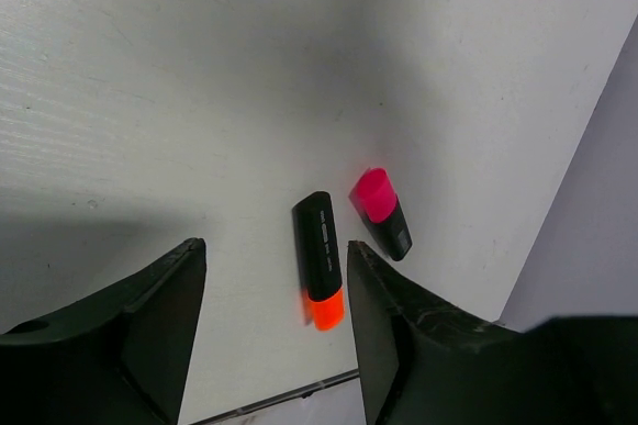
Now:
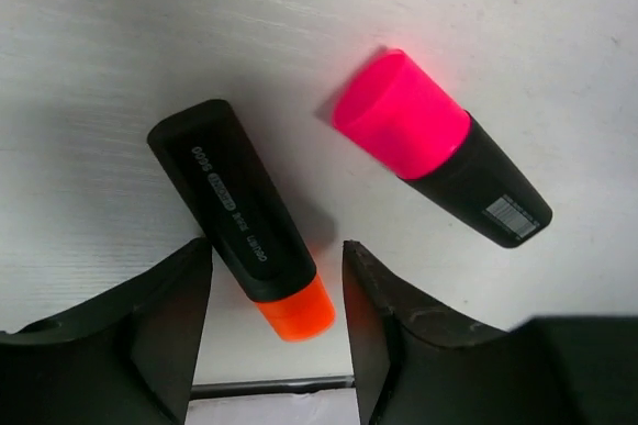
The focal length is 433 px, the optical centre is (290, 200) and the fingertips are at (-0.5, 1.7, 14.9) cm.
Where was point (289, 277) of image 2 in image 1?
[333, 283]
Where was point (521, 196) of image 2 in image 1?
[406, 230]
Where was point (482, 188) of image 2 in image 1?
[398, 225]
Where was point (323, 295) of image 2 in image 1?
[341, 298]
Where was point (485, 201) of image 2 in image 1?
[398, 232]
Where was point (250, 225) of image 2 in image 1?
[329, 250]
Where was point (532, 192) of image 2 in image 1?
[407, 229]
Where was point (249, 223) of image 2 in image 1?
[329, 249]
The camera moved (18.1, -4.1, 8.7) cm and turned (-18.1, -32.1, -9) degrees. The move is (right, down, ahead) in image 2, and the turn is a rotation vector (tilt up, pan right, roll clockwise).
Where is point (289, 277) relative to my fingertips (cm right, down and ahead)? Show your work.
Match in image 1: (333, 283)
Lens distortion: small
With the camera's turn undone = (333, 283) rotated by (18.1, 32.1, 9) degrees = (617, 175)
Disparity in x = 617 - 289 = 328 px
Pixels from centre = 617 - 290 = 327 px
Depth = (focal length * move right - pixels from centre * move ahead) / disparity = (433 * 18.1 - 327 * 8.7) / 328 = (7837.3 - 2844.9) / 328 = 4992.4 / 328 = 15.2 cm
Right of the camera = (x - centre x) * depth / focal length = (289 - 290) * 15.2 / 433 = 0.0 cm
Down from the camera = (y - centre y) * depth / focal length = (277 - 200) * 15.2 / 433 = 2.7 cm
Offset = (right, down, depth) - fingertips = (0.0, 2.7, 15.2) - (-0.5, 1.7, 14.9) = (0.5, 1.0, 0.3) cm
Between the fingers? yes
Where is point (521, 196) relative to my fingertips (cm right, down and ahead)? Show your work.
Match in image 1: (406, 230)
Lens distortion: small
With the camera's turn undone = (406, 230) rotated by (18.1, 32.1, 9) degrees = (769, 122)
Disparity in x = 769 - 521 = 248 px
Pixels from centre = 769 - 290 = 479 px
Depth = (focal length * move right - pixels from centre * move ahead) / disparity = (433 * 18.1 - 479 * 8.7) / 248 = (7837.3 - 4167.3) / 248 = 3670 / 248 = 14.8 cm
Right of the camera = (x - centre x) * depth / focal length = (521 - 290) * 14.8 / 433 = 7.9 cm
Down from the camera = (y - centre y) * depth / focal length = (196 - 200) * 14.8 / 433 = -0.1 cm
Offset = (right, down, depth) - fingertips = (7.9, -0.1, 14.8) - (-0.5, 1.7, 14.9) = (8.4, -1.8, -0.1) cm
Between the fingers? no
